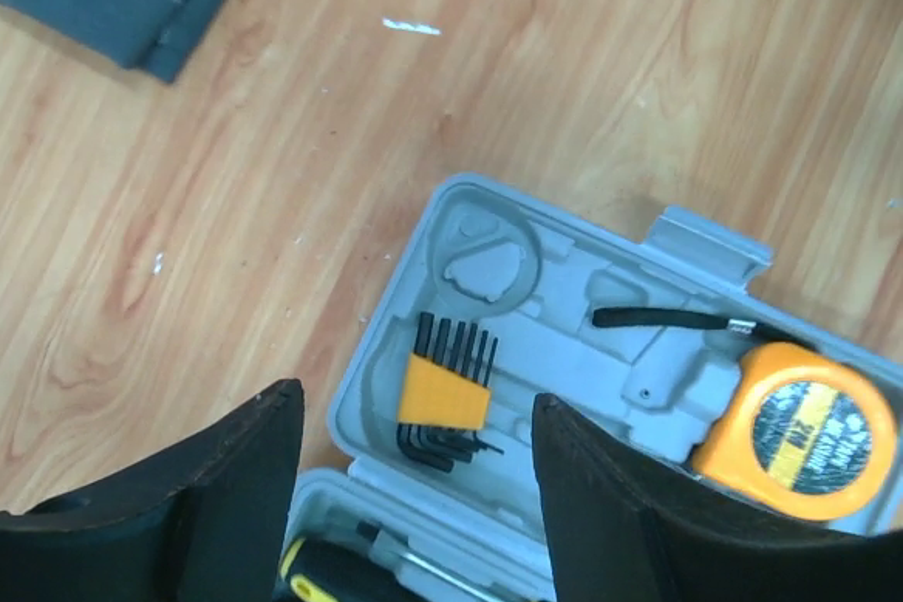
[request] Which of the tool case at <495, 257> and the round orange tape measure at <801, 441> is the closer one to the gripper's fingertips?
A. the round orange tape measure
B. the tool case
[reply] B.
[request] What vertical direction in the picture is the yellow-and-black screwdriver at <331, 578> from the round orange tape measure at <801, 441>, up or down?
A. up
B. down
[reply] B.
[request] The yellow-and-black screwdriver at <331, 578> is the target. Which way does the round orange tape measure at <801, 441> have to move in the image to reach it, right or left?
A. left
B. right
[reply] A.
